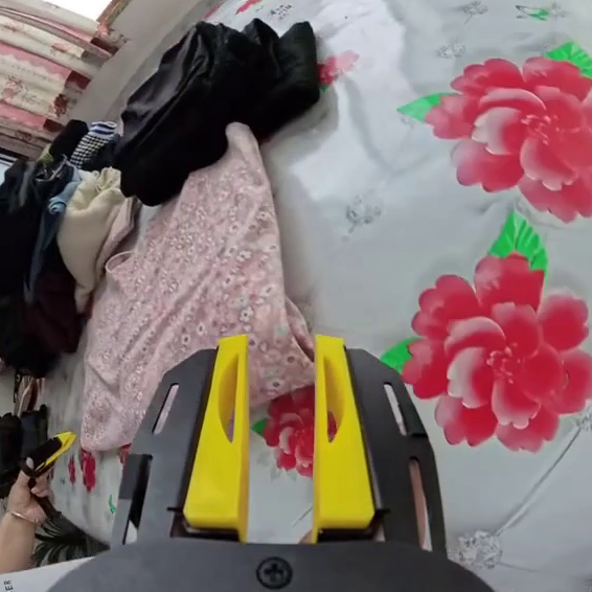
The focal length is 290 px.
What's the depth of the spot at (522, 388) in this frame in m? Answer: 0.161m
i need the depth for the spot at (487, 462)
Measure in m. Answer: 0.155m
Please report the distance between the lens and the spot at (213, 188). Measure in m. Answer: 0.383m
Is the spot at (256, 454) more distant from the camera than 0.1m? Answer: yes
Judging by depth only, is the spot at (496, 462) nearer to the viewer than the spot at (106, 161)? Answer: yes
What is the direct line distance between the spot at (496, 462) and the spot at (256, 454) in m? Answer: 0.214m
